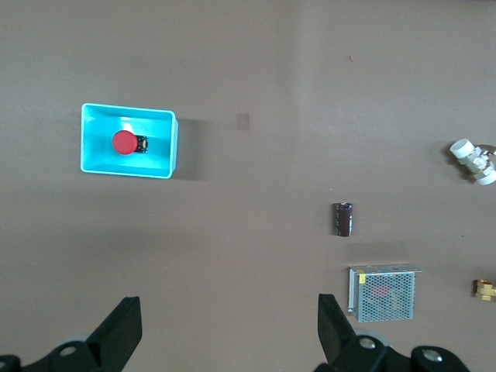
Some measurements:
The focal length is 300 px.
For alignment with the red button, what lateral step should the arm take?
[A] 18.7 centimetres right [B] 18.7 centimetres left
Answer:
[B] 18.7 centimetres left
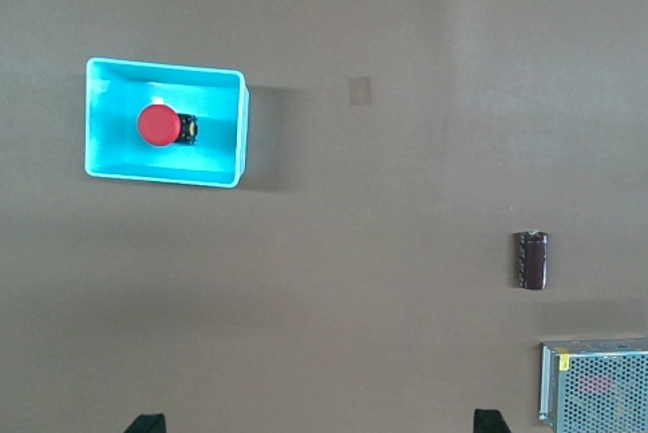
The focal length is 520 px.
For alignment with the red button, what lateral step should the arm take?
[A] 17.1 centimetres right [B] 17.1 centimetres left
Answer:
[B] 17.1 centimetres left
